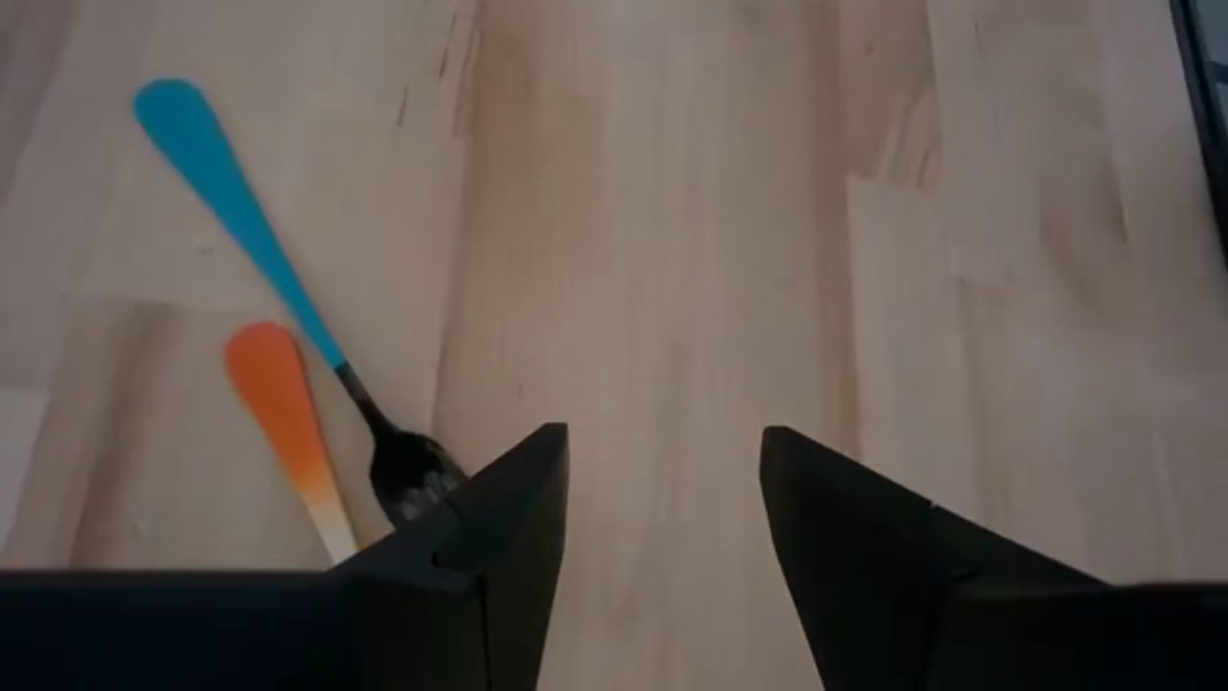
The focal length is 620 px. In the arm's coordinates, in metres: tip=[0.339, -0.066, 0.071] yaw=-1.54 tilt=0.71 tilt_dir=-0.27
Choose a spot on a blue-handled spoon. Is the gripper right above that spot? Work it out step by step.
Blue-handled spoon: pixel (244, 217)
Spot straight below the gripper: (590, 498)
Offset right in the image ≈ -0.100 m
Offset up in the image ≈ 0.072 m
Image right, in the arm's axes = (cos(yaw), sin(yaw)) = (cos(-1.54), sin(-1.54)) = (0.031, -1.000)
Image up, in the arm's axes = (-sin(yaw), cos(yaw)) = (1.000, 0.031)
Move = offset right · image right + offset up · image up = -0.100 · (0.031, -1.000) + 0.072 · (1.000, 0.031) = (0.069, 0.102) m
Goal = tip + move = (0.339, -0.066) + (0.069, 0.102) = (0.408, 0.036) m
Distance to move = √(0.069² + 0.102²) = 0.123 m
Lined up (within 0.02 m)? 0.123 ≥ 0.02, so no
